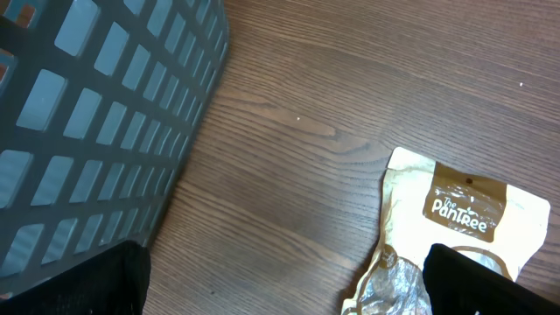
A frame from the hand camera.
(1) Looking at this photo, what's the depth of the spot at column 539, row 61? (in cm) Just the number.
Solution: 30.2
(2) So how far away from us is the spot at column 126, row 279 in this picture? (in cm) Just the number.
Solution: 8.6
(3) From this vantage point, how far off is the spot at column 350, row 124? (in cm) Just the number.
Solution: 31.7
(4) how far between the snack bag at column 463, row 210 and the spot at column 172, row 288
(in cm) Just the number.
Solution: 31.6
